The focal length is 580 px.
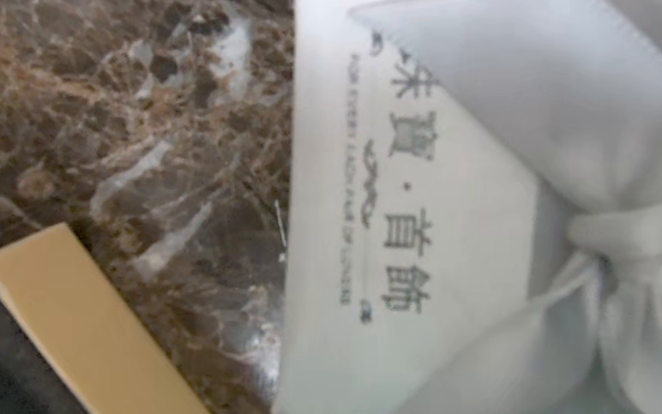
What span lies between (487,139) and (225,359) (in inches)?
3.24

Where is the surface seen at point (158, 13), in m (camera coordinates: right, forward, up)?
(-0.037, 0.117, 0.039)

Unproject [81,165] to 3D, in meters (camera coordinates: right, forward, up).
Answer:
(-0.056, 0.127, 0.009)

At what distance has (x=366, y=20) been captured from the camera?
0.250 ft

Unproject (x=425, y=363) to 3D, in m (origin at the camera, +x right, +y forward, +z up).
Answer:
(0.013, 0.086, -0.020)

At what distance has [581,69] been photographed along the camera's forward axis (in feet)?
0.238

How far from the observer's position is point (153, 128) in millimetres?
123

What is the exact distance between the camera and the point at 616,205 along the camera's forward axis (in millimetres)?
76

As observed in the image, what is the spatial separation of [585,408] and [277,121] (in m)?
0.073

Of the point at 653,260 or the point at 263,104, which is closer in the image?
the point at 653,260

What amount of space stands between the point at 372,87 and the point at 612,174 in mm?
33

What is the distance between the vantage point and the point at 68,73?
12.2 centimetres

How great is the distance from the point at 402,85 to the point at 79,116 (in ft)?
0.263

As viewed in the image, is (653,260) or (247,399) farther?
(247,399)

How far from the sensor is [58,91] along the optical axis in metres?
0.124

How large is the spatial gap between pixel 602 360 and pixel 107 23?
0.108 m

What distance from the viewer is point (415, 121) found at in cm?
7.9

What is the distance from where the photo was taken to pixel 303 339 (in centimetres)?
8.8

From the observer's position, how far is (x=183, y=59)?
119 mm

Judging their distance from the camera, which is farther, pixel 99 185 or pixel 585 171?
pixel 99 185

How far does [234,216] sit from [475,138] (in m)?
0.064
